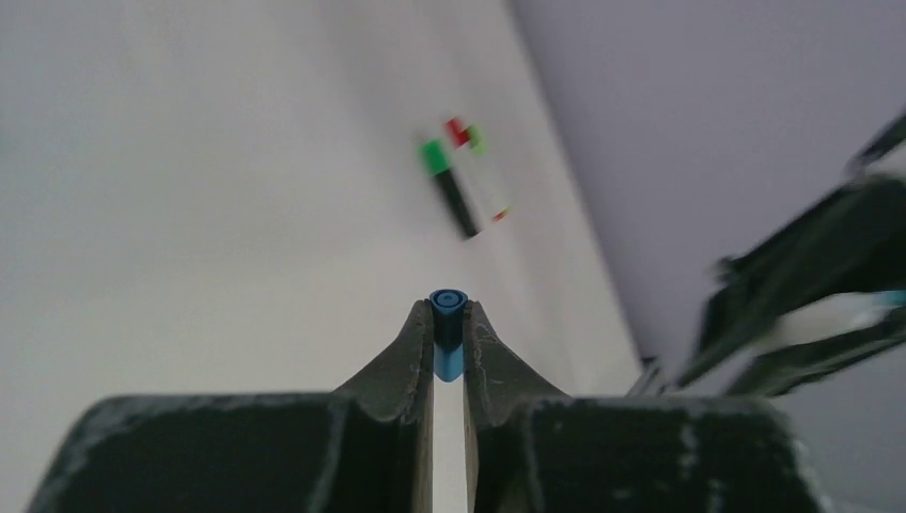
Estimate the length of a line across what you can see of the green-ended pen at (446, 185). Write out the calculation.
Physical size ≈ 10.2 cm
Endpoints: (428, 142), (468, 236)
Size in the image = √((468 - 428)² + (236 - 142)²) = 102 px
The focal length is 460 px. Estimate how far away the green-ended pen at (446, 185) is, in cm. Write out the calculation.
Depth = focal length × physical size / size in the image = 460 × 10.2 / 102 = 46.0 cm
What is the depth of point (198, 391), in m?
0.26
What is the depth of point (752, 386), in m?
0.20
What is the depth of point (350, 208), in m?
0.38
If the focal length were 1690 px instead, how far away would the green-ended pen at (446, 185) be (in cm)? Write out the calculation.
Depth = focal length × physical size / size in the image = 1690 × 10.2 / 102 = 169.0 cm
